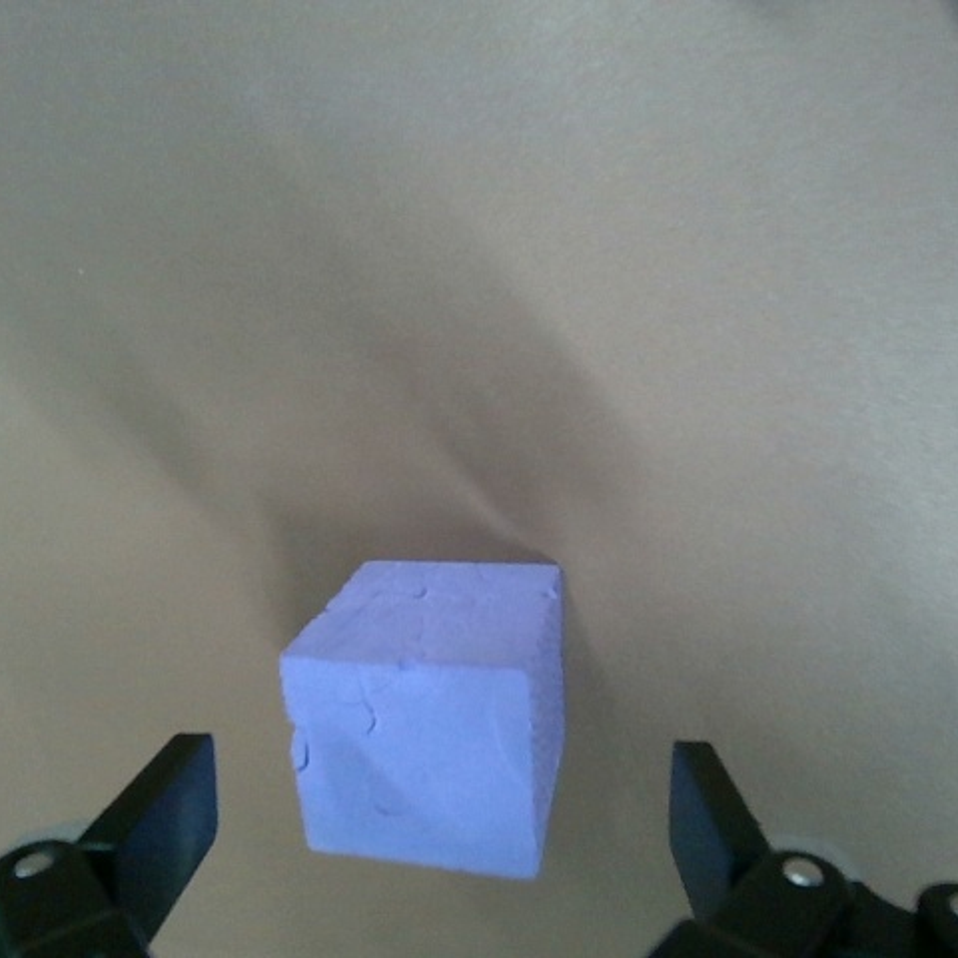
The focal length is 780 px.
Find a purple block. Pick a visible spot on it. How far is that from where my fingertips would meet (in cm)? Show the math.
Where the fingertips would meet: at (444, 780), depth ≈ 16.4 cm
Purple block: at (432, 743), depth ≈ 18.1 cm
Ahead = object depth − fingertip depth = 18.1 − 16.4 = 1.7 cm
Right of the fingertips ≈ -0.4 cm
Down from the fingertips ≈ -0.2 cm
Distance = √(ahead² + right² + down²) = √(1.7² + (-0.4)² + (-0.2)²) = 1.8 cm
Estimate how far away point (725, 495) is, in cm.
20.8
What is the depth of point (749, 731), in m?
0.229
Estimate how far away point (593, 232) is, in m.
0.194
